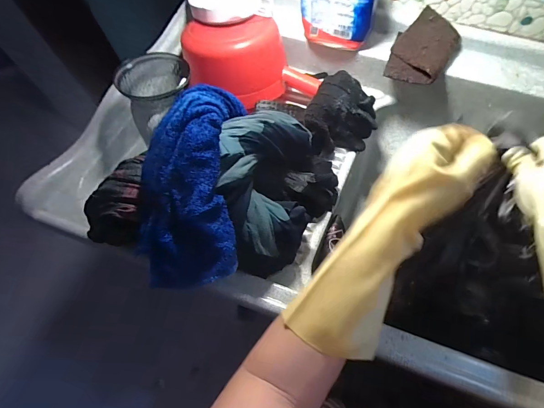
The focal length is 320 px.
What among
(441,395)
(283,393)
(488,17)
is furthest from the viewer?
(488,17)

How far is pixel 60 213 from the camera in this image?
1.542 feet

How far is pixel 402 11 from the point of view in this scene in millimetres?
555

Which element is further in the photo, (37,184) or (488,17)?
(488,17)

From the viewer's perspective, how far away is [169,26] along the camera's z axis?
59.3 centimetres

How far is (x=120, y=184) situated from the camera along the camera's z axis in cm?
37.2

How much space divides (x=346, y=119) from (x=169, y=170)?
313 millimetres

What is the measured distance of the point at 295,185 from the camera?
1.451ft

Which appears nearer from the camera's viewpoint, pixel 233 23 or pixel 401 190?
pixel 401 190

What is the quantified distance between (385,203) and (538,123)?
39.5 centimetres

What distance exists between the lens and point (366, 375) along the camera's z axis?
49.0 cm

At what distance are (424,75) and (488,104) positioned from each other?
0.13 meters

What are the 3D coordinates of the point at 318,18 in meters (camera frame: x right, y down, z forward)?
(0.083, -0.306, 0.558)

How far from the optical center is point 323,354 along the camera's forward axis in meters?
0.28

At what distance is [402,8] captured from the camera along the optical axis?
1.816ft

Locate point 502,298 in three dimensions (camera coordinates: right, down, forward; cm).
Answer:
(34.9, 14.4, 43.7)

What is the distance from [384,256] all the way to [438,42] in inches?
17.18

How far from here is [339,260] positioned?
28.9 centimetres

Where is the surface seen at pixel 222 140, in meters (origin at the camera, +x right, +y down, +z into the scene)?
(-0.050, -0.066, 0.365)

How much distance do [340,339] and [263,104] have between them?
408 mm

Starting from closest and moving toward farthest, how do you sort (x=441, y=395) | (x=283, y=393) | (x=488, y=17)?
(x=283, y=393) < (x=441, y=395) < (x=488, y=17)

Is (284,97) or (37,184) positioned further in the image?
(284,97)

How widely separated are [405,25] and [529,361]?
0.57m
